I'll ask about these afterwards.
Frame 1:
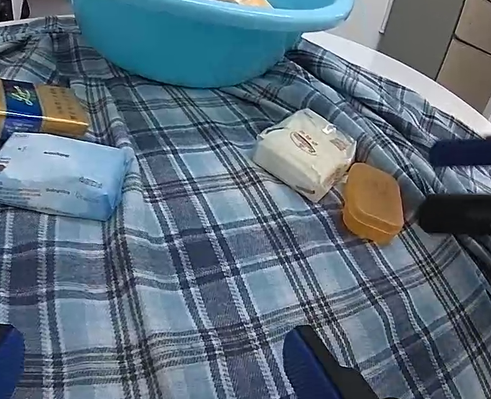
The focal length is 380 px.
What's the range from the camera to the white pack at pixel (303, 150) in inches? 10.3 in
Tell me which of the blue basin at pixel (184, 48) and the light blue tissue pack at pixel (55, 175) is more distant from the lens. The blue basin
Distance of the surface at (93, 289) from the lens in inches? 6.6 in
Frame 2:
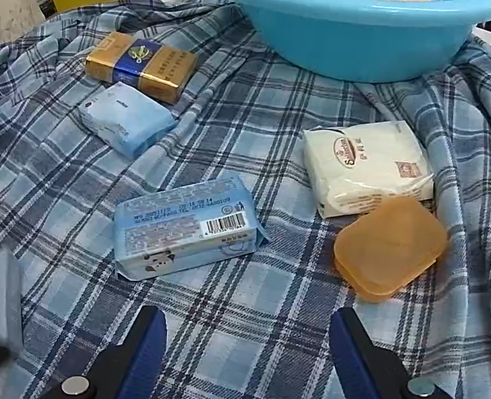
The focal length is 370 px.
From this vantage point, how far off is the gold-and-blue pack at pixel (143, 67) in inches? 11.2 in
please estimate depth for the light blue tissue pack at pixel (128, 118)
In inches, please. 9.9 in
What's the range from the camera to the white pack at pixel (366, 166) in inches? 8.3 in
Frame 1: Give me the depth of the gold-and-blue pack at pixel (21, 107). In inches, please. 7.9 in
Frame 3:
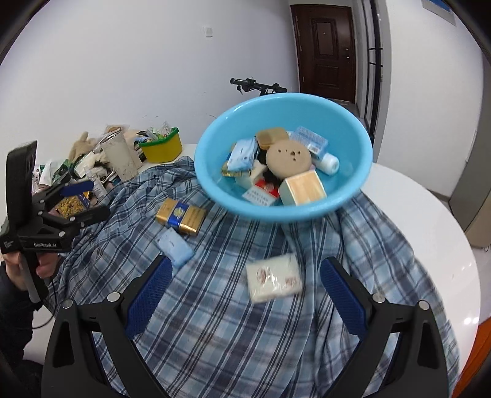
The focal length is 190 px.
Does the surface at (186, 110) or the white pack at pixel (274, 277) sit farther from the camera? The surface at (186, 110)
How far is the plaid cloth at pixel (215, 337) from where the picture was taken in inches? 8.3 in
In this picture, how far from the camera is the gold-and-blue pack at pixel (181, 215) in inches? 13.4 in
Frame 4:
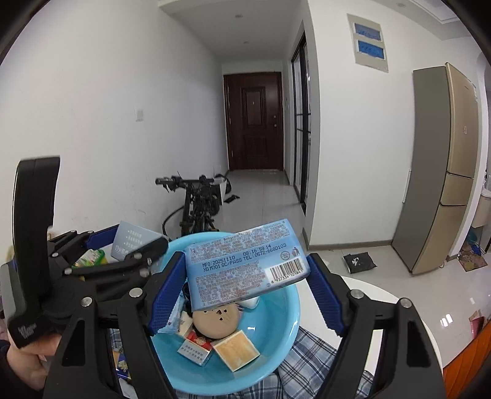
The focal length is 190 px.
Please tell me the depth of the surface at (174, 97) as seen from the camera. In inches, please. 60.4 in
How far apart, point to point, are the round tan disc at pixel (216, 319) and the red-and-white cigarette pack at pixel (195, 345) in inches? 3.2 in
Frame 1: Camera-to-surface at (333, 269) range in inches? 8.6 in
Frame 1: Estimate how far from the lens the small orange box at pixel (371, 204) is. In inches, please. 9.7 in
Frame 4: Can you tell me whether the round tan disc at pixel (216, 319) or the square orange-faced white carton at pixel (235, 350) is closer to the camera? The square orange-faced white carton
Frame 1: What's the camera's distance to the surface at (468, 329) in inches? 8.4 in
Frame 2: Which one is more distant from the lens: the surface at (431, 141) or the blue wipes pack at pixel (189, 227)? The surface at (431, 141)
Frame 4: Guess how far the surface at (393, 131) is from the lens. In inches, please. 43.2 in
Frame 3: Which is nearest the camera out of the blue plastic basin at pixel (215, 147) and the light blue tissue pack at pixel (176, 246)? The light blue tissue pack
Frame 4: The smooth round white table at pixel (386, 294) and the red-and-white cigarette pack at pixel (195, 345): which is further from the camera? The smooth round white table
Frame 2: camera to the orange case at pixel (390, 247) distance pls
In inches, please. 7.0 in
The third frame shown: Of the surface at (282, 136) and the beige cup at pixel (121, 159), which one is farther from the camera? The beige cup at pixel (121, 159)
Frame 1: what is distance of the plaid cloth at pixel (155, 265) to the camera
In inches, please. 7.4 in
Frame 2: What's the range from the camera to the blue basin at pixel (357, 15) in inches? 7.6 in
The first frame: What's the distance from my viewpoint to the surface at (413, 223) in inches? 10.5 in
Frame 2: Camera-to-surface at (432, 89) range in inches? 9.8 in
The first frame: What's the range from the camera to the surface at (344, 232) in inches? 9.7 in
